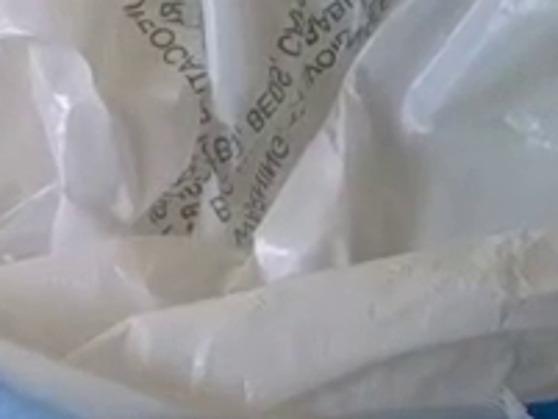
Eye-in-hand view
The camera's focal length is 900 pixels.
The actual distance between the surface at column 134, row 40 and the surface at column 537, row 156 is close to 0.071 m.
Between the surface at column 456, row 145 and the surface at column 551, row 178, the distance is 0.016 m.
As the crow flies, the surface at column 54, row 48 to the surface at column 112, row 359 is 0.054 m.
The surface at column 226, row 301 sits 0.133 m from the camera.
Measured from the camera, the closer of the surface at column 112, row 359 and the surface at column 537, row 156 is the surface at column 112, row 359.
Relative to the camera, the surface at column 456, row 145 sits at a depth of 0.168 m.
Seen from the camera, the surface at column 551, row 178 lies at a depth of 0.165 m.
